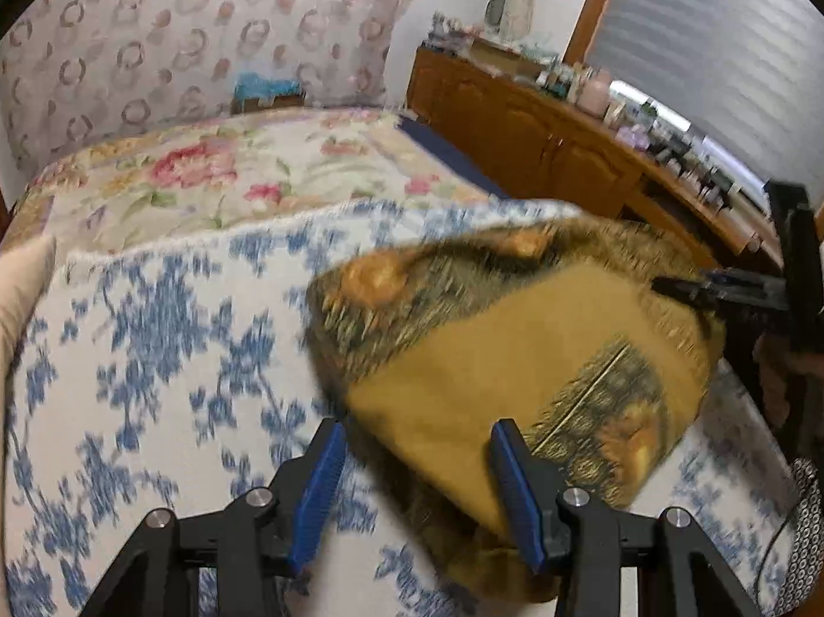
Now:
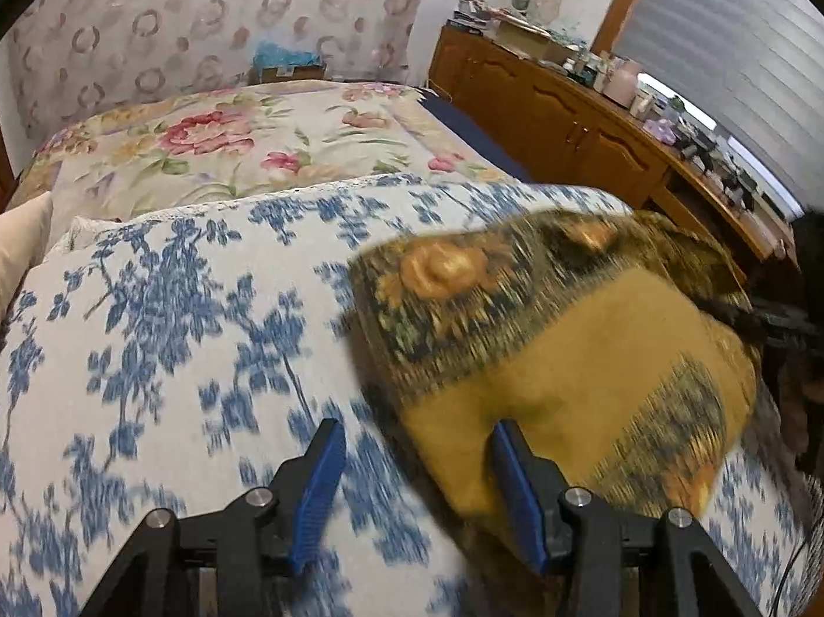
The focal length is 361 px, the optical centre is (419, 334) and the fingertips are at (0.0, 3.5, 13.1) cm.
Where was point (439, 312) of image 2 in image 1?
[373, 312]
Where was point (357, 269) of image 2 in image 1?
[312, 289]
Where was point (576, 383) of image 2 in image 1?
[507, 372]
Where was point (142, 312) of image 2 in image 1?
[141, 334]
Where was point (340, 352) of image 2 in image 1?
[303, 362]
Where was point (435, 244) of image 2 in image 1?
[371, 260]
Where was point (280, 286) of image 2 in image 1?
[255, 309]
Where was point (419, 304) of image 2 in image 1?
[355, 307]
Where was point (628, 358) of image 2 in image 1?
[563, 350]
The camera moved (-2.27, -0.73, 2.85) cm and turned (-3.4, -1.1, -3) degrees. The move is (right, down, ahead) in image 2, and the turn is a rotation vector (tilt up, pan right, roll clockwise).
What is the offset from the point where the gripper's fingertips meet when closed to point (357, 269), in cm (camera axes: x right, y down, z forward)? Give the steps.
In image 1: (312, 289)
Lens distortion: small
With the camera's turn undone = (312, 289) rotated by (3.4, 1.1, 3) degrees = (322, 262)
Disparity in x = 322 - 357 = -35 px
Pixels from centre = 322 - 419 = -97 px
Depth = (focal length * move right - pixels from centre * move ahead) / disparity = (361 * (-2.27) - (-97) * 2.85) / (-35) = (-819.47 - (-276.45)) / (-35) = -543.02 / (-35) = 15.5 cm
Right of the camera = (x - centre x) * depth / focal length = (357 - 419) * 15.5 / 361 = -2.7 cm
Down from the camera = (y - centre y) * depth / focal length = (269 - 334) * 15.5 / 361 = -2.8 cm
Offset = (right, down, depth) - fingertips = (-2.7, -2.8, 15.5) - (0.0, 3.5, 13.1) = (-2.7, -6.3, 2.4) cm
Would closing now pinch that exact spot? no
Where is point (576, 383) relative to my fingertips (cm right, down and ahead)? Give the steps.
In image 1: (507, 372)
Lens distortion: too large to triangulate
Depth ≈ 12.6 cm
Right of the camera ≈ 5.9 cm
Down from the camera ≈ 1.8 cm
Offset = (right, down, depth) - fingertips = (5.9, 1.8, 12.6) - (0.0, 3.5, 13.1) = (5.9, -1.7, -0.5) cm
Would closing now pinch that exact spot? no
